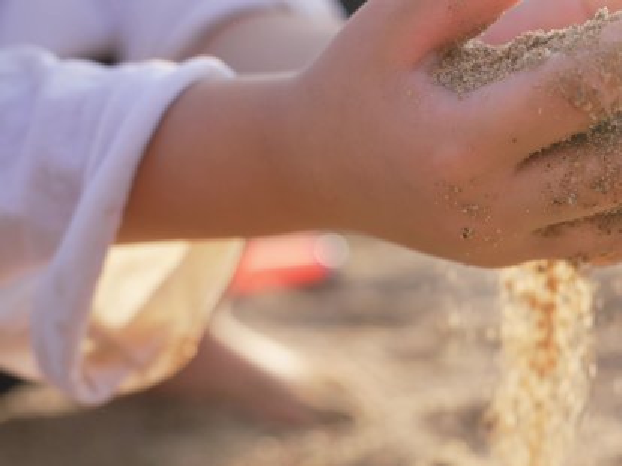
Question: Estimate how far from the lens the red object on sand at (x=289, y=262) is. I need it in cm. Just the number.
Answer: 78

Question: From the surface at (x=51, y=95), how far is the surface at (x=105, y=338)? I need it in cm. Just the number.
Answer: 8

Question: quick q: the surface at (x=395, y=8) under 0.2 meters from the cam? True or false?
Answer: false

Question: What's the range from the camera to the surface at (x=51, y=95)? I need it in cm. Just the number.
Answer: 41

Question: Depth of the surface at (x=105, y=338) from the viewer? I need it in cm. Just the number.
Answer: 46

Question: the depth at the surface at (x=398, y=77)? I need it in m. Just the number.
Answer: 0.36

